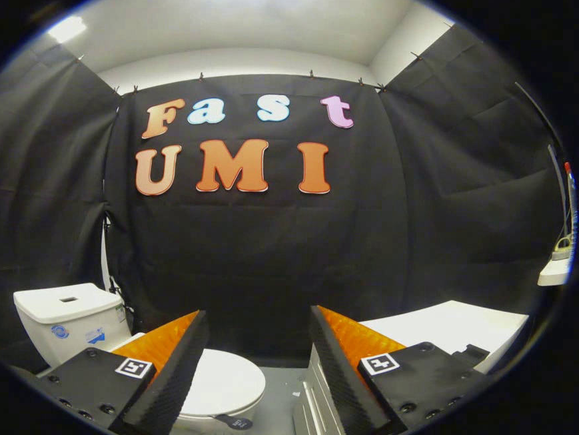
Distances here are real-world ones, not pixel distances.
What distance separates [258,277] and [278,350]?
575mm

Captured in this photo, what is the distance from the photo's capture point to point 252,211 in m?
1.12

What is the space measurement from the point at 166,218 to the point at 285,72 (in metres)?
1.45

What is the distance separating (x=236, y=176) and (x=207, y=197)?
0.20 metres

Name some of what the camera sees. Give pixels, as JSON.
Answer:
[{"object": "small white shelf", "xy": [556, 270]}, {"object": "small dark tag", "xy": [234, 421]}]

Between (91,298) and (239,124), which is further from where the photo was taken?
(239,124)

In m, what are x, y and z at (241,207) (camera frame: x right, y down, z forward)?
(-0.248, -0.059, 1.117)

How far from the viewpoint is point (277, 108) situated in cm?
119.3

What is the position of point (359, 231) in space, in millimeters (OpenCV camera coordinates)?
(385, 86, 1152)

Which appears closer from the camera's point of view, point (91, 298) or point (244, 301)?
point (91, 298)

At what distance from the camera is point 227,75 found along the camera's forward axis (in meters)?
1.23

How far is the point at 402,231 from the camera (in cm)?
116.4

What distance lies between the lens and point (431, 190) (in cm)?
107.0

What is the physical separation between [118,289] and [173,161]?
1.11 meters

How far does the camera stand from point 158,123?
1160 mm

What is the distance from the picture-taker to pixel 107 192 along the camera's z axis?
1099mm

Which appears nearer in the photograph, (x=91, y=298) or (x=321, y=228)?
(x=91, y=298)

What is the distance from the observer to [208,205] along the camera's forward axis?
3.647ft
